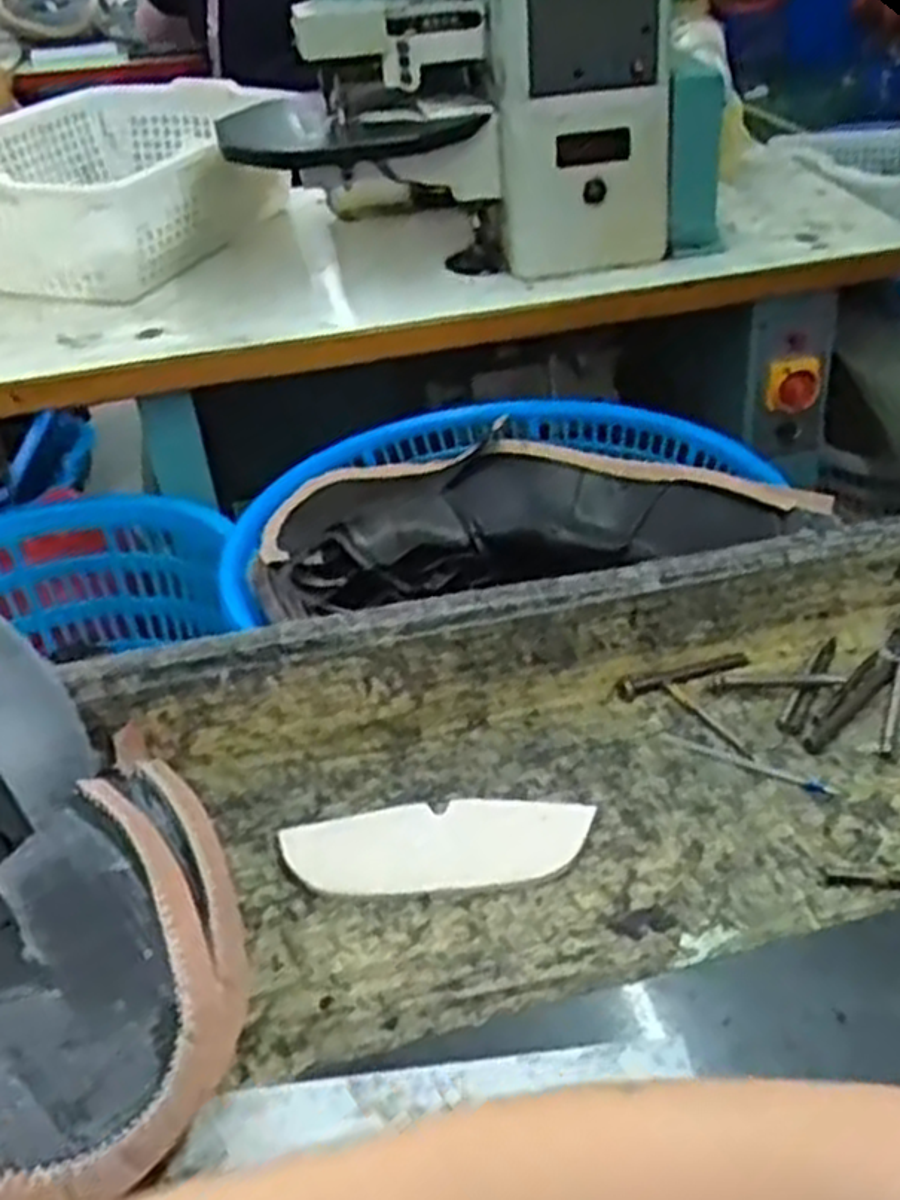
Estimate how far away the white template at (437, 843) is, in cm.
60.1
